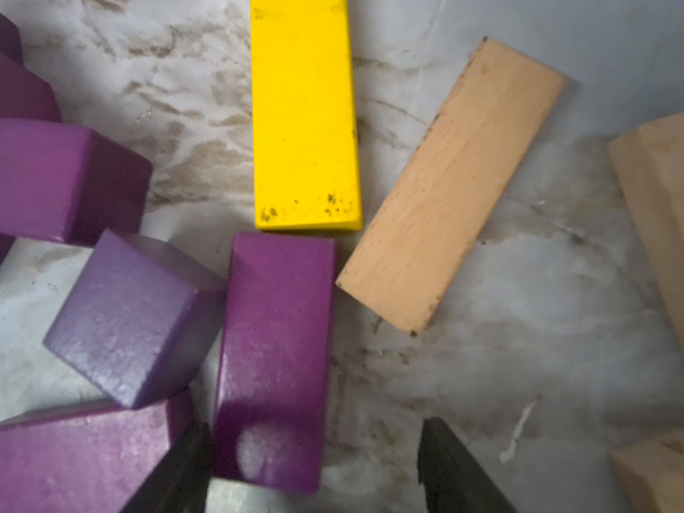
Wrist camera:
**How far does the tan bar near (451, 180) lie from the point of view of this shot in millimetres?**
Roughly 100 millimetres.

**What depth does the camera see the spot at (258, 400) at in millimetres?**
Roughly 101 millimetres.

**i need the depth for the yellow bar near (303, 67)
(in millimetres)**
Roughly 104 millimetres.

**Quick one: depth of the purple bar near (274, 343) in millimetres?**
Roughly 102 millimetres.

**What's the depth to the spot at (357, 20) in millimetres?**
Roughly 120 millimetres.

